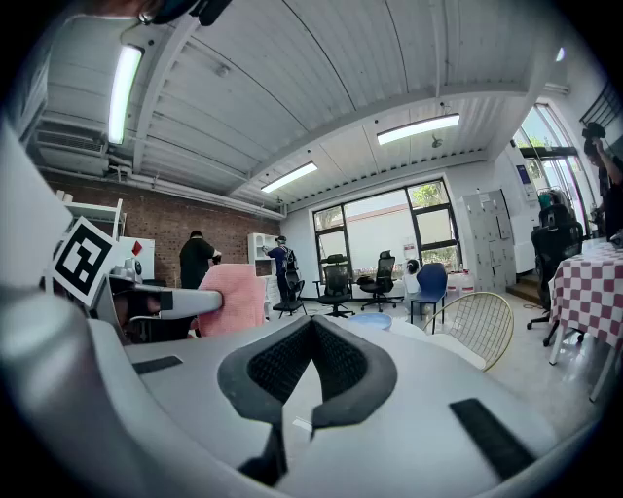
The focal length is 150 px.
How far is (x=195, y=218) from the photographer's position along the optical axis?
252.8cm

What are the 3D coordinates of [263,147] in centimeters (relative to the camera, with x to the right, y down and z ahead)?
(-79.3, -151.1, 201.3)

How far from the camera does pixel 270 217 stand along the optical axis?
417.9 cm

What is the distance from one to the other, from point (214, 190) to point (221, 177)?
22.74 inches

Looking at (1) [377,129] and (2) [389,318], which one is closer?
(2) [389,318]

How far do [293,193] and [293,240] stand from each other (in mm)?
1375

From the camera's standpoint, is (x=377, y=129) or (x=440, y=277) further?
(x=377, y=129)

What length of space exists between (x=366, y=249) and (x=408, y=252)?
110.1 centimetres

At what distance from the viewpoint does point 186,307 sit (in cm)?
12.0

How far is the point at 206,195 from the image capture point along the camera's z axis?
2359 millimetres

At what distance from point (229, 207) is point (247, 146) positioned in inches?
68.63

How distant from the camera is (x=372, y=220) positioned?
3.46 metres

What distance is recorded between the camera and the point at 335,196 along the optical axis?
3702mm

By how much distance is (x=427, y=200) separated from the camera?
9.128ft

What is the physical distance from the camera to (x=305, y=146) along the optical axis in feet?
6.21

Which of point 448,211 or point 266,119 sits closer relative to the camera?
point 266,119

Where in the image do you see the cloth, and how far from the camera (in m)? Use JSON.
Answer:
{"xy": [232, 299], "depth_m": 0.170}

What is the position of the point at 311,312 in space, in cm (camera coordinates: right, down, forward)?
(-3.8, 141.9, 285.4)
